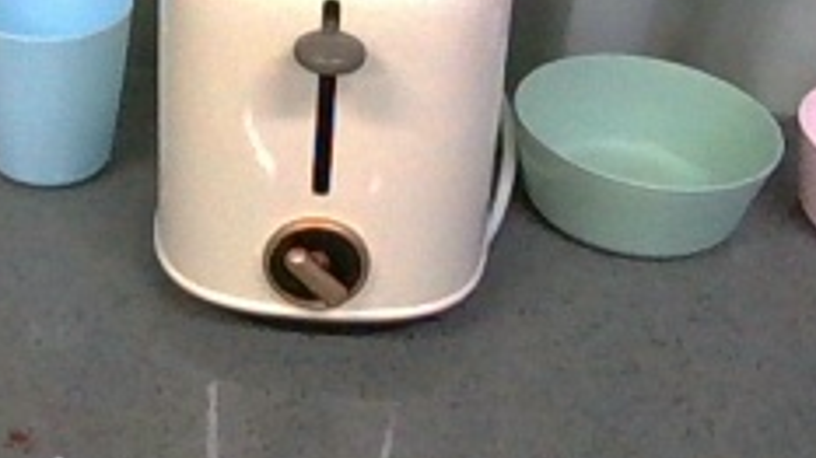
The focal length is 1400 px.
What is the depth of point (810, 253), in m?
0.618
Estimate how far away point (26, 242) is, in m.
0.608
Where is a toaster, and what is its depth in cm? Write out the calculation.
Position in the image: (334, 33)
Edge pixels: (159, 50), (506, 50)
Size in the image = 506 - 159 = 347 px
Physical size ≈ 12.3 cm
Depth = focal length * physical size / size in the image = 1400 * 12.3 / 347 = 49.6 cm
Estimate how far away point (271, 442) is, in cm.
50.5
